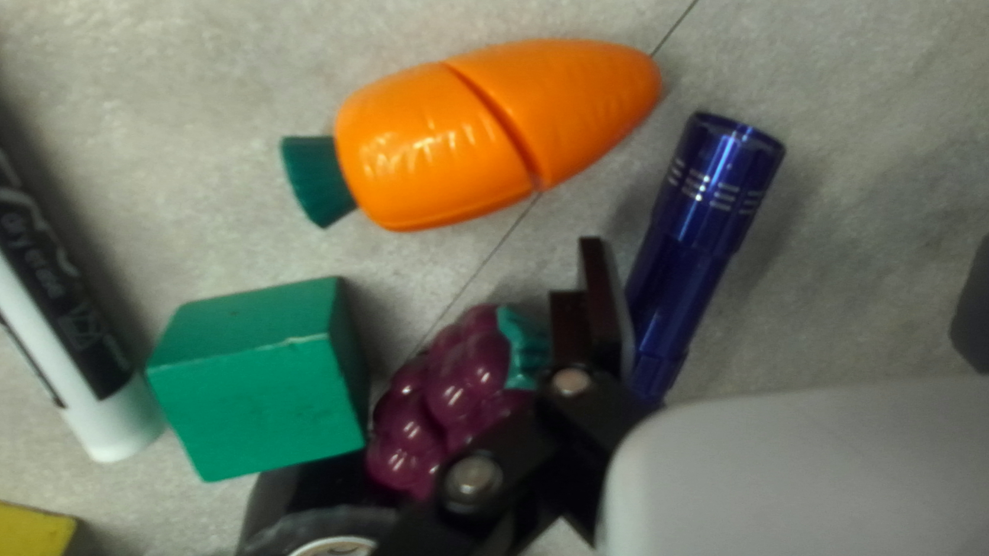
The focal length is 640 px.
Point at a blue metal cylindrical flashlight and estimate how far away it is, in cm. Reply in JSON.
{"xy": [730, 156], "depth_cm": 14.3}
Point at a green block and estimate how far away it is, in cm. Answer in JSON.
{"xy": [257, 364], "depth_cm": 14.2}
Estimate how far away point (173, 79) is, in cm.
13.2
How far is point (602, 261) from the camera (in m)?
0.133
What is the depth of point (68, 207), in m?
0.141
